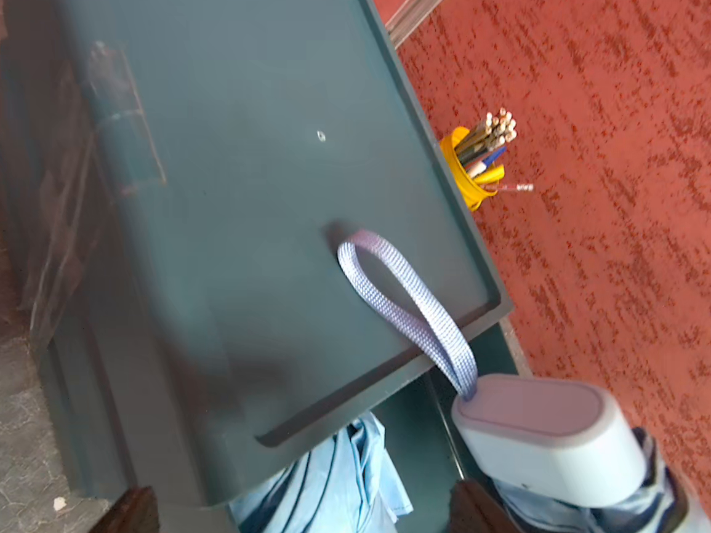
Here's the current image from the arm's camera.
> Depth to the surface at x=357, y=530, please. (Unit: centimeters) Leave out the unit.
14.3
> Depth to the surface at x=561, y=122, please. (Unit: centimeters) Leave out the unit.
69.3
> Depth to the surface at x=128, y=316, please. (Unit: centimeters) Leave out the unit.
11.7
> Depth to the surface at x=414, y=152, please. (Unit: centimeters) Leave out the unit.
23.4
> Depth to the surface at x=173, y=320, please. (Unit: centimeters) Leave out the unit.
10.7
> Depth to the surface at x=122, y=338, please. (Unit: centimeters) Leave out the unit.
12.3
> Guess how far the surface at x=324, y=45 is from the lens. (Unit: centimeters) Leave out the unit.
20.9
